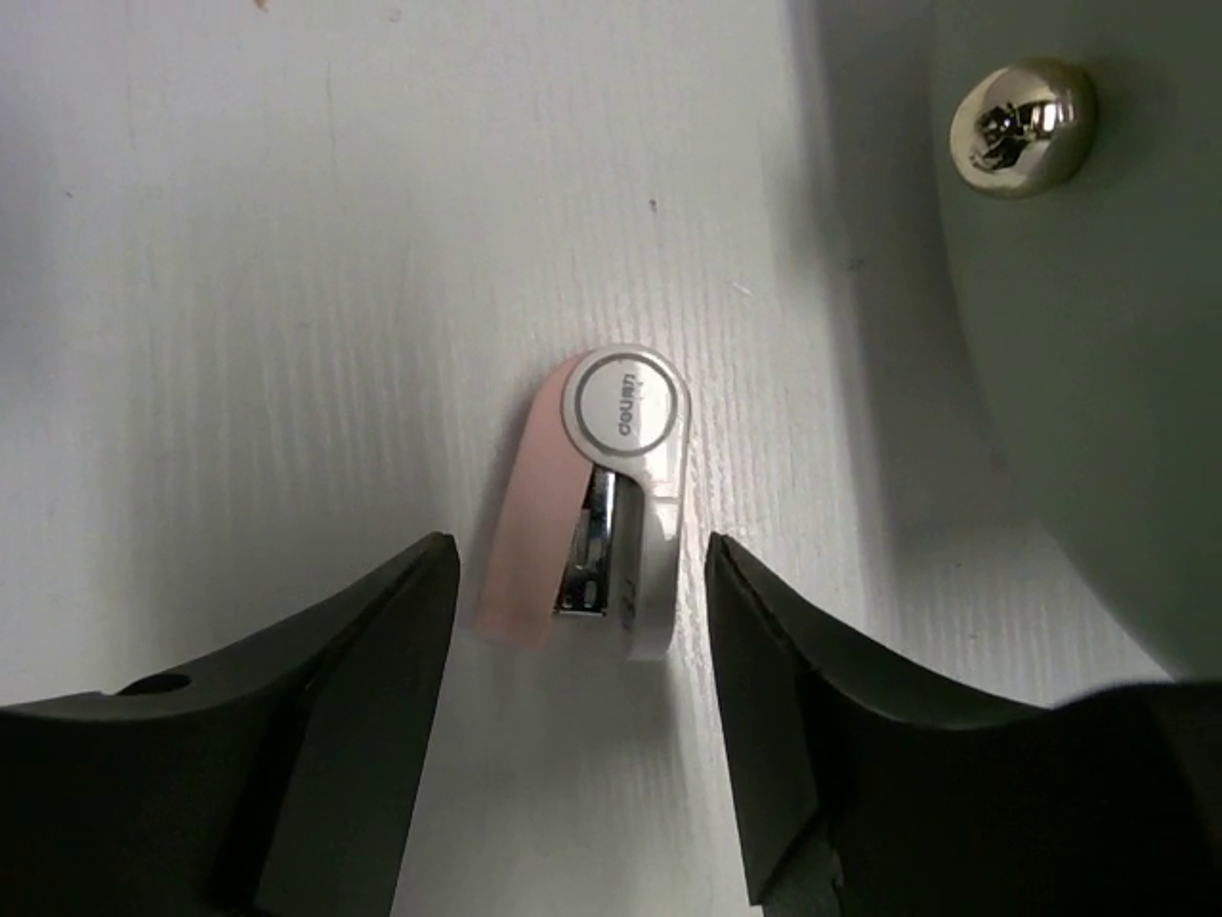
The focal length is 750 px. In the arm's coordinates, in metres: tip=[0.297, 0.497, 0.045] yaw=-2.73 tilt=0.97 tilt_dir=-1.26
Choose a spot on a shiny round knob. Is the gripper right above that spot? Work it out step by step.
Shiny round knob: at (1024, 125)
Spot straight below the gripper: (578, 552)
Gap right in the picture ~ 0.069 m
Gap up in the picture ~ 0.073 m
Picture right, in the arm's axes = (cos(yaw), sin(yaw)) = (cos(-2.73), sin(-2.73)) = (-0.916, -0.400)
Picture up, in the arm's axes = (-sin(yaw), cos(yaw)) = (0.400, -0.916)
Move = gap right * picture right + gap up * picture up = 0.069 * (-0.916, -0.400) + 0.073 * (0.400, -0.916) = (-0.034, -0.094) m
Goal = tip + move = (0.297, 0.497) + (-0.034, -0.094) = (0.263, 0.403) m
Distance to move = sqrt((-0.034)**2 + (-0.094)**2) = 0.100 m
Lined up (within 0.02 m)? 0.100 >= 0.02, so no
